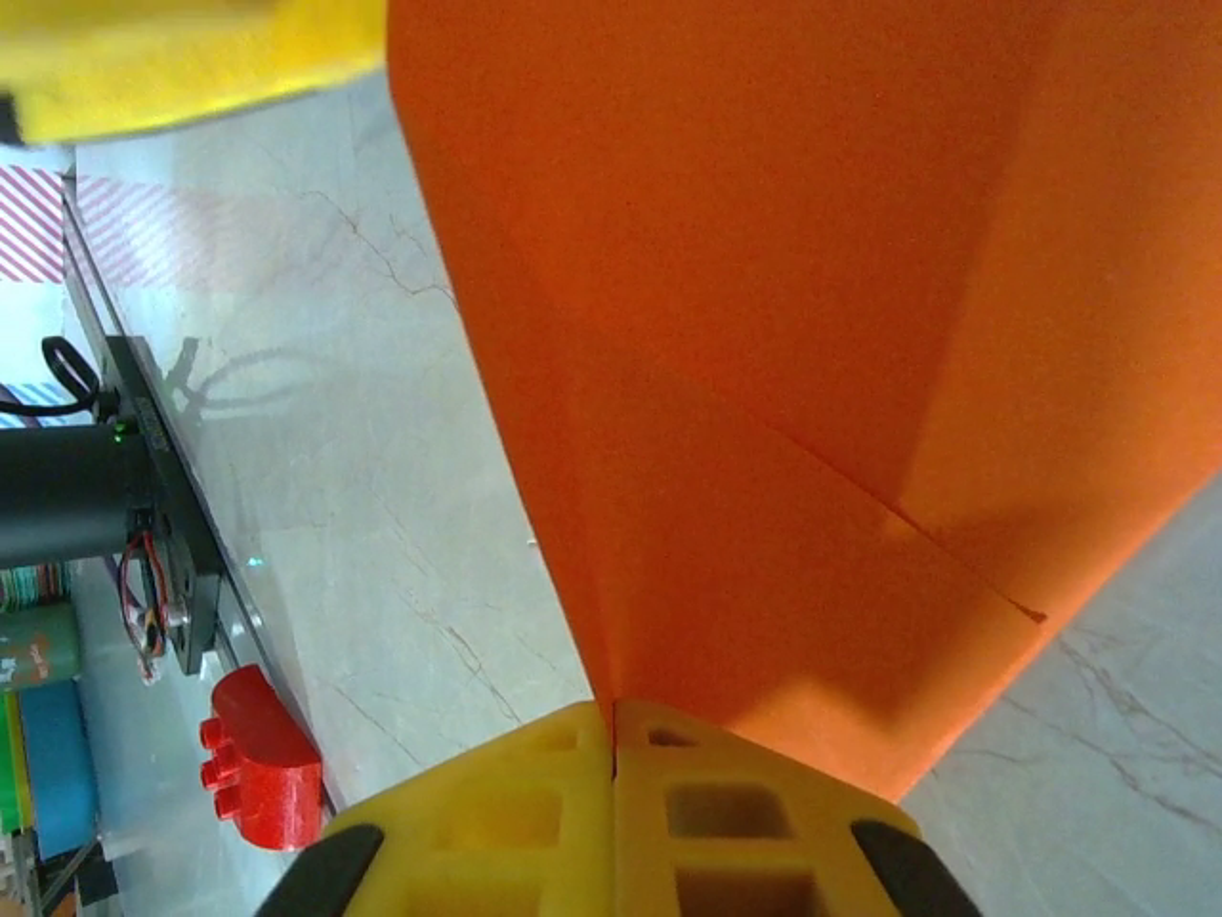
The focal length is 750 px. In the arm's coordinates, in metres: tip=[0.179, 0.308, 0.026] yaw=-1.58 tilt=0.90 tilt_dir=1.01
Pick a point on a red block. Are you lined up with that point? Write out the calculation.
Red block: pixel (264, 768)
Going straight down, the gripper lands at: (680, 718)
Offset right in the image ≈ -0.167 m
Offset up in the image ≈ -0.062 m
Image right, in the arm's axes = (cos(yaw), sin(yaw)) = (cos(-1.58), sin(-1.58)) = (-0.009, -1.000)
Image up, in the arm's axes = (-sin(yaw), cos(yaw)) = (1.000, -0.009)
Move = offset right * image right + offset up * image up = -0.167 * (-0.009, -1.000) + (-0.062) * (1.000, -0.009) = (-0.060, 0.168) m
Target = tip + move = (0.179, 0.308) + (-0.060, 0.168) = (0.119, 0.476) m
Length of the move = sqrt((-0.060)^2 + 0.168^2) = 0.178 m
Lined up (within 0.02 m)? 0.178 >= 0.02, so no
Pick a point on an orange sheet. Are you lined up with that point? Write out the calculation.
Orange sheet: pixel (837, 291)
Going straight down, the gripper lands at: (680, 718)
Offset right in the image ≈ 0.024 m
Offset up in the image ≈ 0.054 m
Image right, in the arm's axes = (cos(yaw), sin(yaw)) = (cos(-1.58), sin(-1.58)) = (-0.009, -1.000)
Image up, in the arm's axes = (-sin(yaw), cos(yaw)) = (1.000, -0.009)
Move = offset right * image right + offset up * image up = 0.024 * (-0.009, -1.000) + 0.054 * (1.000, -0.009) = (0.054, -0.024) m
Target = tip + move = (0.179, 0.308) + (0.054, -0.024) = (0.233, 0.284) m
Length of the move = sqrt(0.054^2 + (-0.024)^2) = 0.059 m
Lined up (within 0.02 m)? 0.059 >= 0.02, so no
